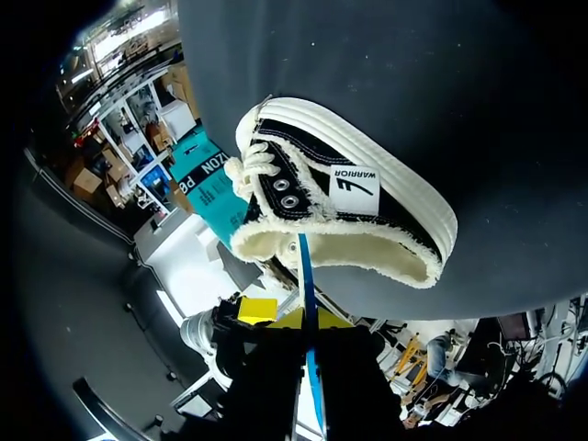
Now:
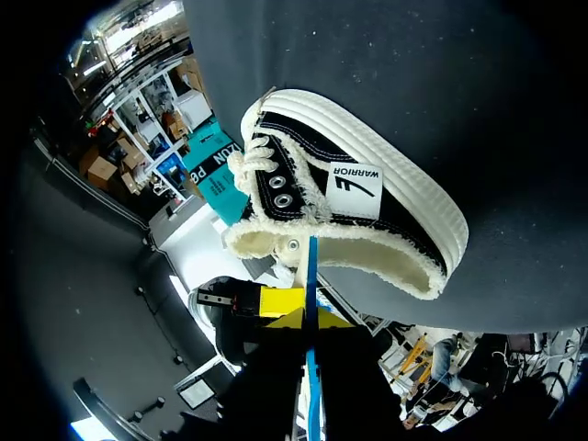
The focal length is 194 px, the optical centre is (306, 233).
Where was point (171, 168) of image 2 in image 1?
[155, 180]
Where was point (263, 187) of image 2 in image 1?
[268, 190]
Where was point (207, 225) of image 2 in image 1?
[191, 238]
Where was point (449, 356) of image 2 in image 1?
[444, 353]
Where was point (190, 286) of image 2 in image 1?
[178, 301]
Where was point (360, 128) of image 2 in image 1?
[355, 133]
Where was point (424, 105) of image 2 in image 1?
[414, 112]
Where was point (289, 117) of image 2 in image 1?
[288, 123]
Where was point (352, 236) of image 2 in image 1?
[356, 231]
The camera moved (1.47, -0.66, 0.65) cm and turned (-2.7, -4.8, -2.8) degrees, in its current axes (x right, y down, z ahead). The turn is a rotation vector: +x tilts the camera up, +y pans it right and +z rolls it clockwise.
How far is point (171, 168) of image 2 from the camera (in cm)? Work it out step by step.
Match in image 1: (155, 180)
Lens distortion: too large to triangulate
Depth by eye ~ 207.5 cm
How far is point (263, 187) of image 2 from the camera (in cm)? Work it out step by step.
Match in image 1: (268, 190)
Lens distortion: small
Without the rotation = (268, 190) rotated by (2.7, 4.8, 2.8) degrees = (287, 179)
Shift in x = 287 - 263 = 24 px
Pixels from centre = 287 - 306 = -19 px
Depth = (focal length * move right - pixels from centre * move ahead) / shift = (194 * 1.47 - (-19) * 0.65) / 24 = (285.18 - (-12.35)) / 24 = 297.53 / 24 = 12.4 cm
